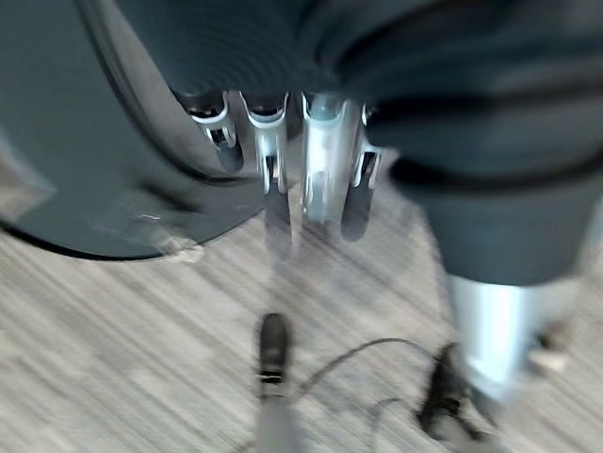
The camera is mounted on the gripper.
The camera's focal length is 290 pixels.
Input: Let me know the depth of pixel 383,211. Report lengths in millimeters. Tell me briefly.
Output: Close to 639 millimetres.
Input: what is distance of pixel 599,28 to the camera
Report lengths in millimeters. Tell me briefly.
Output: Around 45 millimetres.
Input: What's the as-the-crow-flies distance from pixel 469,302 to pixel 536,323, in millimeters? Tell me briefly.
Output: Roughly 29 millimetres.
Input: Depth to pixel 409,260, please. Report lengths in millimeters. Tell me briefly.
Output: Somewhere near 636 millimetres.
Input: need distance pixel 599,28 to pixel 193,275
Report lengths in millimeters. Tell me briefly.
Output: My estimate is 692 millimetres.
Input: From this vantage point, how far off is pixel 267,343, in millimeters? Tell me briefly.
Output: Pixel 267,343 sits about 634 millimetres away.
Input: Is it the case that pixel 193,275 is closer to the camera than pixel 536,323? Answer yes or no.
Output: No.
